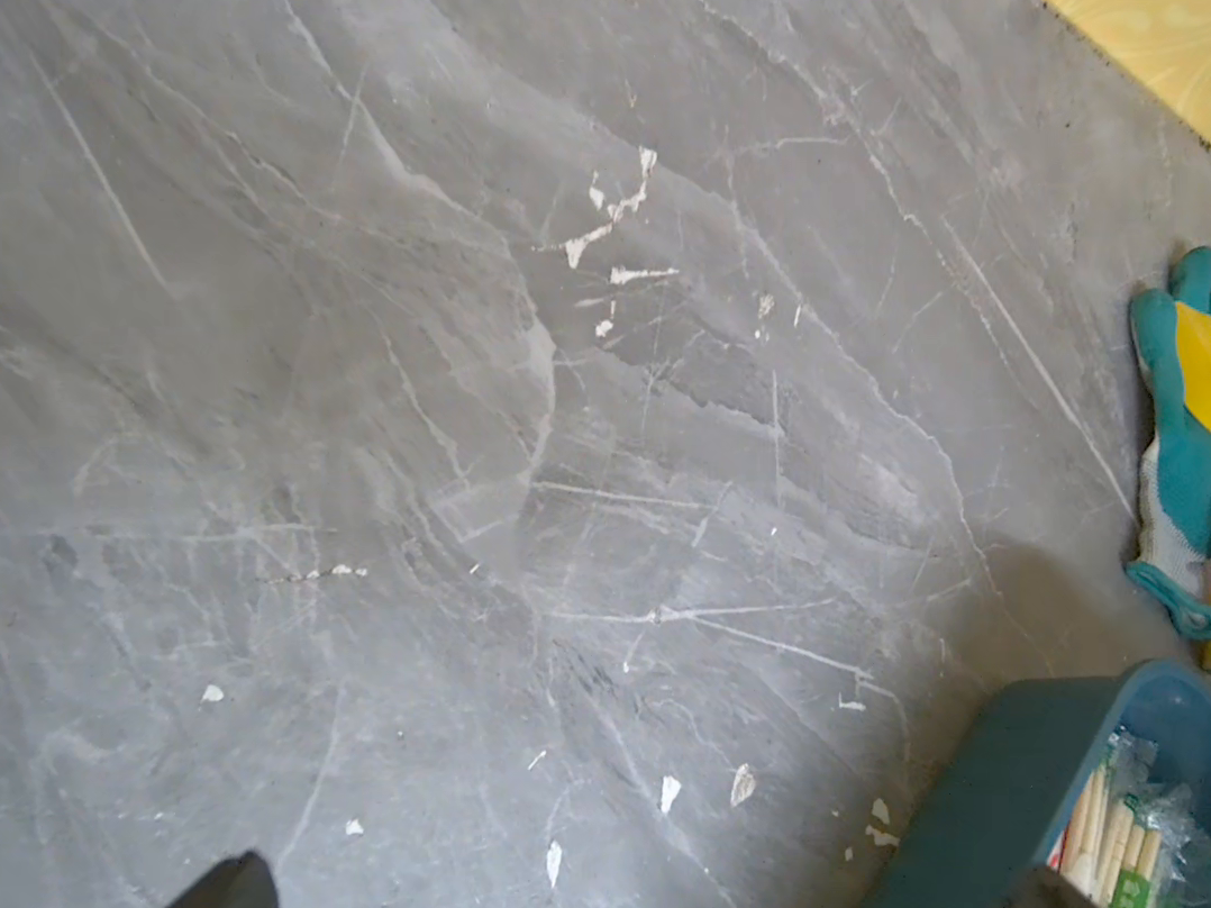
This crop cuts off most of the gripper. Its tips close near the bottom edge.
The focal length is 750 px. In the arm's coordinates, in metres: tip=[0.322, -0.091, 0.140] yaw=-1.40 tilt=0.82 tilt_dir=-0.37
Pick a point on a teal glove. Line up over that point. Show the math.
Teal glove: at (1186, 457)
Spot straight below the gripper: (391, 769)
Gap right in the image ≈ 0.406 m
Gap up in the image ≈ 0.122 m
Image right, in the arm's axes = (cos(yaw), sin(yaw)) = (cos(-1.40), sin(-1.40)) = (0.170, -0.985)
Image up, in the arm's axes = (-sin(yaw), cos(yaw)) = (0.985, 0.170)
Move = gap right × image right + gap up × image up = 0.406 × (0.170, -0.985) + 0.122 × (0.985, 0.170) = (0.189, -0.379) m
Target = tip + move = (0.322, -0.091) + (0.189, -0.379) = (0.511, -0.470) m
Distance to move = √(0.189² + (-0.379)²) = 0.424 m
Lined up already (within 0.02 m)? 0.424 ≥ 0.02, so no
